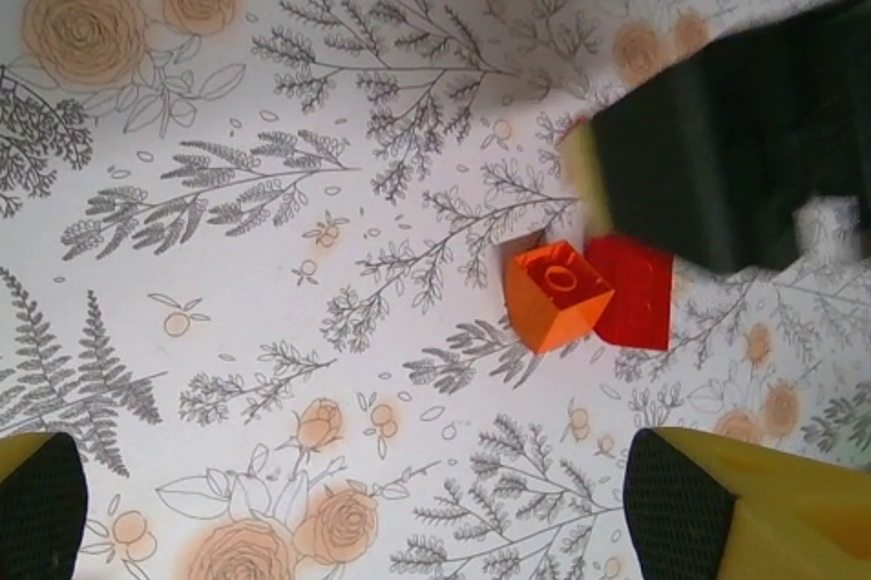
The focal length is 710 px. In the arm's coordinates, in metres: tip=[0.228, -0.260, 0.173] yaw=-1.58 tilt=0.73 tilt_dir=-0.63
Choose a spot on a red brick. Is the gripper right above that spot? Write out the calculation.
Red brick: at (634, 294)
Where the gripper would land: (132, 362)
Gap right in the picture ≈ 0.205 m
Gap up in the picture ≈ 0.019 m
Picture right, in the arm's axes = (cos(yaw), sin(yaw)) = (cos(-1.58), sin(-1.58)) = (-0.009, -1.000)
Picture up, in the arm's axes = (-sin(yaw), cos(yaw)) = (1.000, -0.009)
Move = gap right * picture right + gap up * picture up = 0.205 * (-0.009, -1.000) + 0.019 * (1.000, -0.009) = (0.017, -0.205) m
New position = tip + move = (0.228, -0.260) + (0.017, -0.205) = (0.245, -0.465) m
Distance to move = sqrt(0.017^2 + (-0.205)^2) = 0.206 m
Lined up (within 0.02 m)? 0.206 >= 0.02, so no
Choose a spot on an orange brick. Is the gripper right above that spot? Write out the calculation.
Orange brick: at (559, 294)
Where the gripper would land: (132, 362)
Gap right in the picture ≈ 0.164 m
Gap up in the picture ≈ 0.020 m
Picture right, in the arm's axes = (cos(yaw), sin(yaw)) = (cos(-1.58), sin(-1.58)) = (-0.009, -1.000)
Picture up, in the arm's axes = (-sin(yaw), cos(yaw)) = (1.000, -0.009)
Move = gap right * picture right + gap up * picture up = 0.164 * (-0.009, -1.000) + 0.020 * (1.000, -0.009) = (0.019, -0.164) m
New position = tip + move = (0.228, -0.260) + (0.019, -0.164) = (0.247, -0.424) m
Distance to move = sqrt(0.019^2 + (-0.164)^2) = 0.165 m
Lined up (within 0.02 m)? 0.165 >= 0.02, so no
